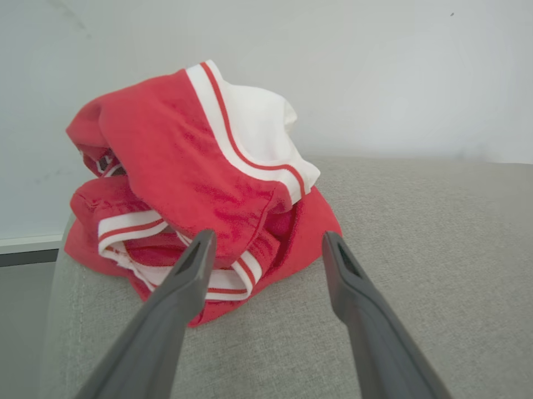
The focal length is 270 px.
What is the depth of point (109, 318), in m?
0.170
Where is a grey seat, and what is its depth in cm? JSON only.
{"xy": [443, 266], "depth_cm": 23.0}
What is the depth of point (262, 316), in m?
0.175
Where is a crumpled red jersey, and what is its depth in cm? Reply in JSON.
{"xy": [194, 182], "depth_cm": 12.9}
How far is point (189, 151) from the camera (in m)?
0.130
